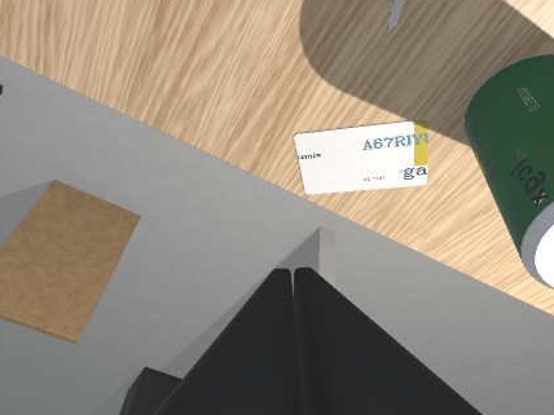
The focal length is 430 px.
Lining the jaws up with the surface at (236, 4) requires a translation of 19 mm left and 37 mm up.
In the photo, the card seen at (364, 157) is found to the right of the gripper.
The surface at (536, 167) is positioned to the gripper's right.
